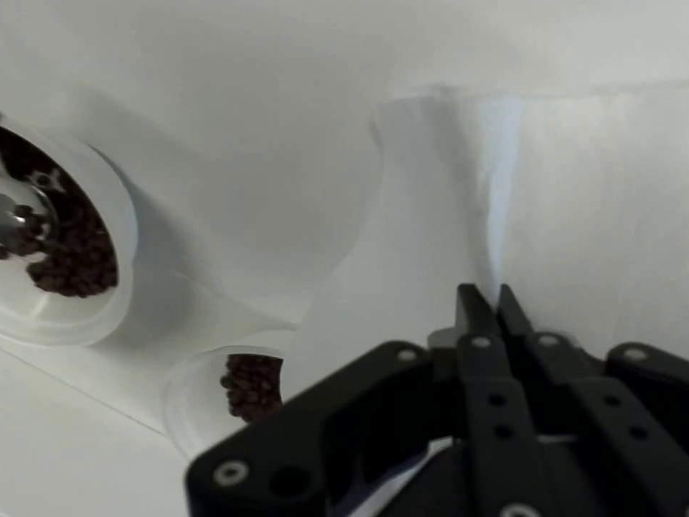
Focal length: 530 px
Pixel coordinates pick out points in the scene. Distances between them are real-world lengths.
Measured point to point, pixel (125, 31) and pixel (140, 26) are 9 mm apart.
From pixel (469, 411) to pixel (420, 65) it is 211 mm.
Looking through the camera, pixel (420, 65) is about 263 mm away.
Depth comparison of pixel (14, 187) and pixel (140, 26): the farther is pixel (14, 187).
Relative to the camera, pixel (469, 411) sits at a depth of 92 mm.
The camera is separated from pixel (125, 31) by 291 mm.
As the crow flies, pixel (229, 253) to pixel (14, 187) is 131 mm.
